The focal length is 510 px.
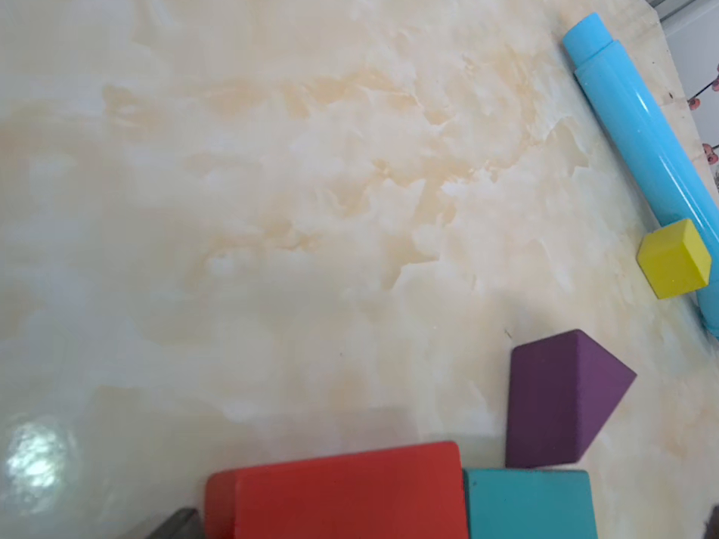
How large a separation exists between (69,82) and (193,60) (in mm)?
30

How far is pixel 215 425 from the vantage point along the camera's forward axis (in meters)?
0.119

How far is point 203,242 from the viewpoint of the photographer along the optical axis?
12.9 centimetres

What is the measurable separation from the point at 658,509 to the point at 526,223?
0.135m

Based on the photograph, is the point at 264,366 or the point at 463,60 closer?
the point at 264,366

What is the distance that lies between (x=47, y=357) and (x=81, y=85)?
5.6 centimetres

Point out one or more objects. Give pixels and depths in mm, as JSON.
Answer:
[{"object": "light-blue toy microphone", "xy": [658, 178], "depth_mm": 280}, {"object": "small yellow block", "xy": [674, 256], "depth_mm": 259}]

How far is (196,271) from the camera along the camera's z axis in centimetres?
12.6

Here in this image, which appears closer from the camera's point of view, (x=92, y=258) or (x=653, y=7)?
(x=92, y=258)

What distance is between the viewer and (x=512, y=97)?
0.786 feet

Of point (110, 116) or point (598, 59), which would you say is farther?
point (598, 59)

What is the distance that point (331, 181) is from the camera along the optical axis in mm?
157

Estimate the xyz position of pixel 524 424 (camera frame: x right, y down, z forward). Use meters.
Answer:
(0.055, 0.048, 0.163)

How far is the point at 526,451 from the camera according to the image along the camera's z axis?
158 millimetres

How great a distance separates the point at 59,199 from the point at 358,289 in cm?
7.2

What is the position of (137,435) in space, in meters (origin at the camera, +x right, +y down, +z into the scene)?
(-0.042, 0.030, 0.110)

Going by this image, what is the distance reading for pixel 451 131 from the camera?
0.201 metres

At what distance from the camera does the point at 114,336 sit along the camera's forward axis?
0.113 m
